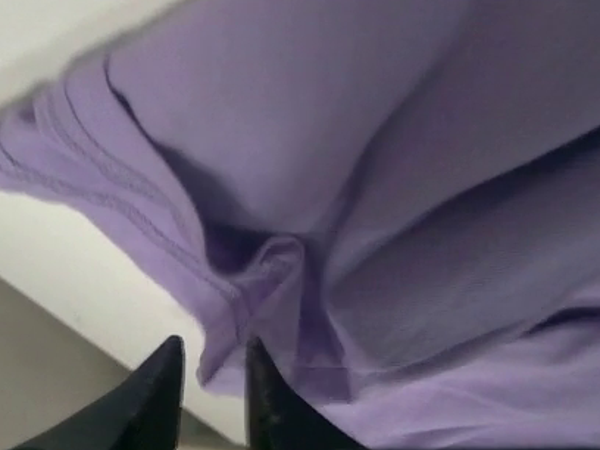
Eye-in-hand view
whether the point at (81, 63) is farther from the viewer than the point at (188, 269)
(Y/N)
N
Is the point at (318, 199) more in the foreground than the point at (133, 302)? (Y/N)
Y
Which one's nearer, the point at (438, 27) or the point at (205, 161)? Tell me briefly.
The point at (438, 27) is in front.
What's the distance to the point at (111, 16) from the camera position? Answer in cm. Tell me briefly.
Somewhere near 12.1 cm.
